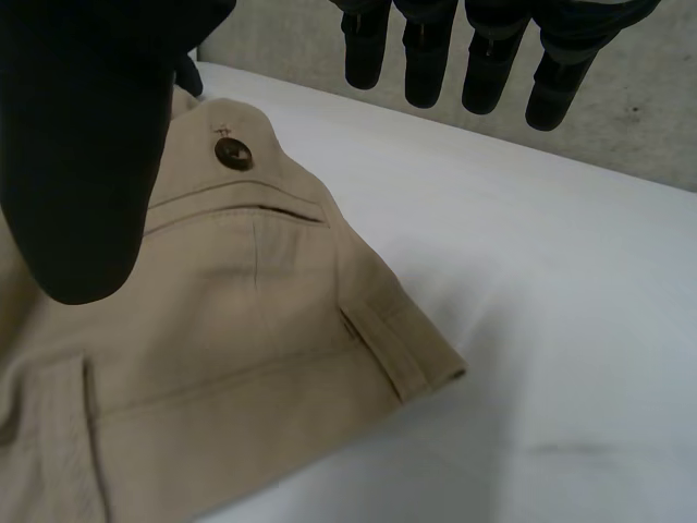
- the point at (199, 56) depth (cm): 88.5
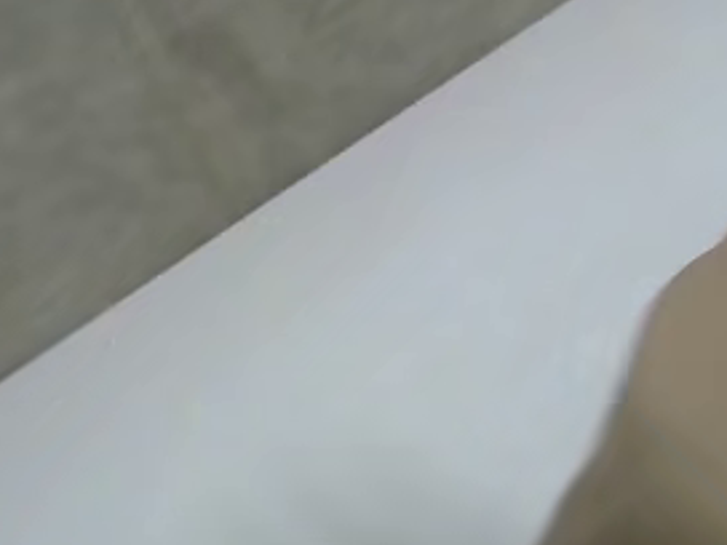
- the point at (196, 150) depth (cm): 67.3
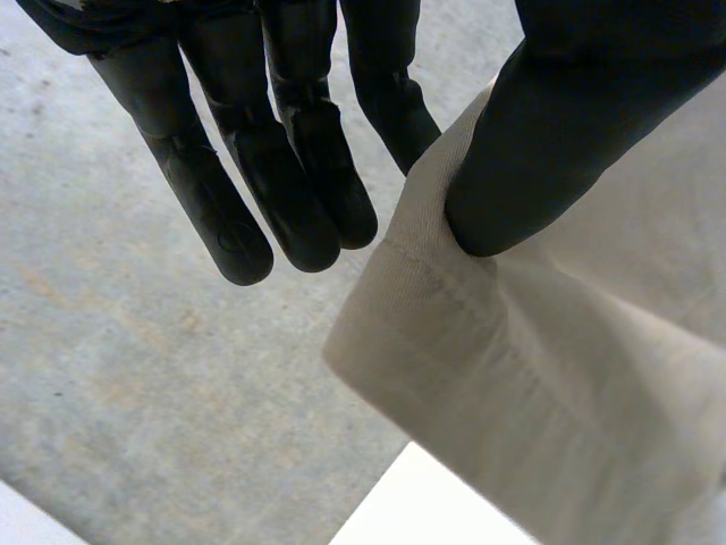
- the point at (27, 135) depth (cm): 64.3
